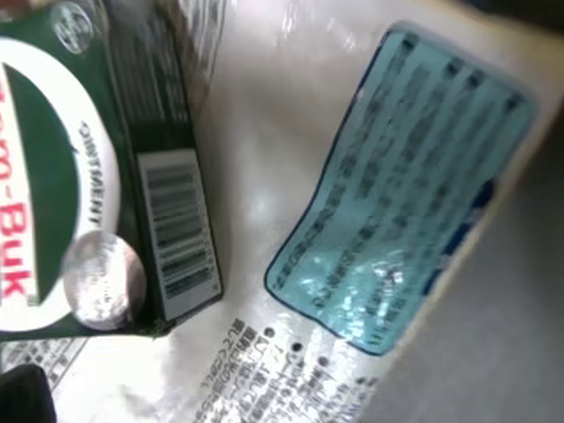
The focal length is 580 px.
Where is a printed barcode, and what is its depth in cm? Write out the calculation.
Location: (188, 276)
Edges: (165, 153), (194, 307)
Size in pixels = sqrt((194 - 165)^2 + (307 - 153)^2) = 157 px
Physical size ≈ 3.0 cm
Depth = focal length * physical size / size in pixels = 580 * 3.0 / 157 = 11.1 cm
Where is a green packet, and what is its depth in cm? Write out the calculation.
Location: (38, 147)
Edges: (12, 16), (76, 336)
Size in pixels = sqrt((76 - 12)^2 + (336 - 16)^2) = 326 px
Physical size ≈ 6.0 cm
Depth = focal length * physical size / size in pixels = 580 * 6.0 / 326 = 10.7 cm
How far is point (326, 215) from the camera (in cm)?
11.2
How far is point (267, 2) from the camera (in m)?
0.11
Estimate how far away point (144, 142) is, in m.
0.10
